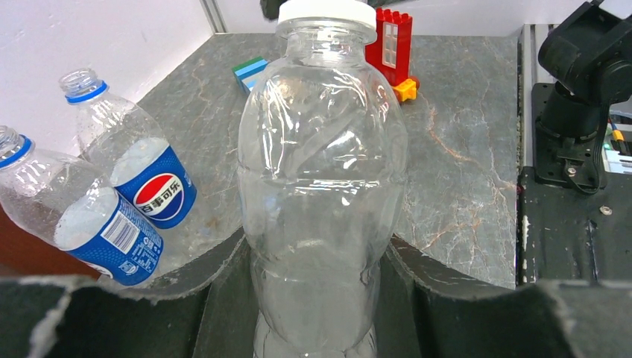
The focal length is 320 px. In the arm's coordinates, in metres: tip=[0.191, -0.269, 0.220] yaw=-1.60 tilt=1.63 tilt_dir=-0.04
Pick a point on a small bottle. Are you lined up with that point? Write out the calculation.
Small bottle: pixel (124, 145)
Going straight down, the gripper lands at: (316, 220)
Gap right in the picture ≈ -0.179 m
Gap up in the picture ≈ 0.127 m
Picture right, in the arm's axes = (cos(yaw), sin(yaw)) = (cos(-1.60), sin(-1.60)) = (-0.029, -1.000)
Picture up, in the arm's axes = (-sin(yaw), cos(yaw)) = (1.000, -0.029)
Move = gap right × picture right + gap up × picture up = -0.179 × (-0.029, -1.000) + 0.127 × (1.000, -0.029) = (0.132, 0.175) m
Target = tip + move = (0.191, -0.269) + (0.132, 0.175) = (0.323, -0.094) m
Distance to move = √(0.132² + 0.175²) = 0.219 m
Lined up (within 0.02 m)? 0.219 ≥ 0.02, so no
